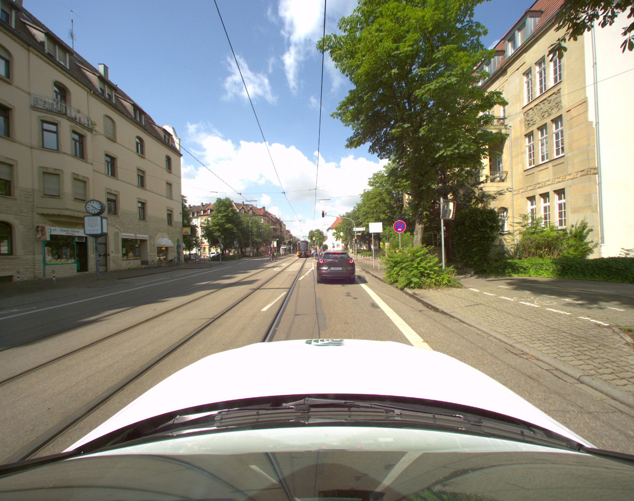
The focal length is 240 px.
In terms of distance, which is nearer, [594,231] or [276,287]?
[276,287]

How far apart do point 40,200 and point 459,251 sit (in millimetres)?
26072

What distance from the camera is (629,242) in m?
12.0

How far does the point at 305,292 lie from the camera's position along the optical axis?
8.44m

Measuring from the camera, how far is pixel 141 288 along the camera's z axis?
11874 millimetres

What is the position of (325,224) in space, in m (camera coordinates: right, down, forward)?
(1.06, -6.57, 65.22)

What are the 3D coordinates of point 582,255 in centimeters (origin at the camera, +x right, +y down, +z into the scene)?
(1345, 32, 1225)

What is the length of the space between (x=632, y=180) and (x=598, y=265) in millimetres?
6368

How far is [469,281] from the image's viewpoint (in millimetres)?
9594

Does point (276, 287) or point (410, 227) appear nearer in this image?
point (276, 287)

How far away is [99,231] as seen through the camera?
15.1 m

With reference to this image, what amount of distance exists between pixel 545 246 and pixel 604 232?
2.29 meters

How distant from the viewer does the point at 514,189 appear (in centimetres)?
1624

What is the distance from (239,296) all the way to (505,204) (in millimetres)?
18118

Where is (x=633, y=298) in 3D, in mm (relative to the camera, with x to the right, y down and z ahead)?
(7640, 1185, 5811)

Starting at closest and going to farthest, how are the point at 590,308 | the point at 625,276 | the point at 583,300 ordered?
the point at 590,308 → the point at 583,300 → the point at 625,276

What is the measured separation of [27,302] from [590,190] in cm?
2565

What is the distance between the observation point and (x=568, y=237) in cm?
1266

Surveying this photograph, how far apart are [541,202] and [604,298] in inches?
448

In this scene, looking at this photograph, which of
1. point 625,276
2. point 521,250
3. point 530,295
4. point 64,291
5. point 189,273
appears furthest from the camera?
point 189,273

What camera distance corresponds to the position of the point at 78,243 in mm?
18665

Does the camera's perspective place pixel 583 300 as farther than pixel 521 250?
No

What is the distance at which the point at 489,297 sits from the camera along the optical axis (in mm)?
6869
